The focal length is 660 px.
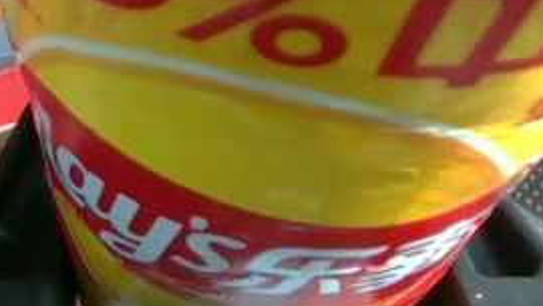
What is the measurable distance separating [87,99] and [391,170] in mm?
27

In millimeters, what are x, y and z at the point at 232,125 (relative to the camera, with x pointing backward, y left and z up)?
(-55, 3, 2)

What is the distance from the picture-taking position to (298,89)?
0.05 m

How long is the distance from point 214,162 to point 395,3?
2.2 cm

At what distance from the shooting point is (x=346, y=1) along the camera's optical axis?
45 mm

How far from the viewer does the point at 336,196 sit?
62 millimetres

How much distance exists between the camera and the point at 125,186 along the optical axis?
0.07 metres

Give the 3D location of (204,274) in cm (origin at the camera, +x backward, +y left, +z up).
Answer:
(-7.4, 0.8, -1.3)

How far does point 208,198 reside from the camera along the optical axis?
0.06 m

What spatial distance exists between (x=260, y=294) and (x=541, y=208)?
645 mm

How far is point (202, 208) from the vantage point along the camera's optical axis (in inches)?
2.53

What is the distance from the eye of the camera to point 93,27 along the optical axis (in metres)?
0.05

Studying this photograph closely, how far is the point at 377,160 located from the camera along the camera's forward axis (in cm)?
5.8

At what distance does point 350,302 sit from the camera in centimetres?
8.1

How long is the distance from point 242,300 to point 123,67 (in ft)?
0.12

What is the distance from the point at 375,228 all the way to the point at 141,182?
0.91 inches

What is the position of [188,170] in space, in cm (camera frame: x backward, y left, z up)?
(-6.0, 0.8, -0.2)
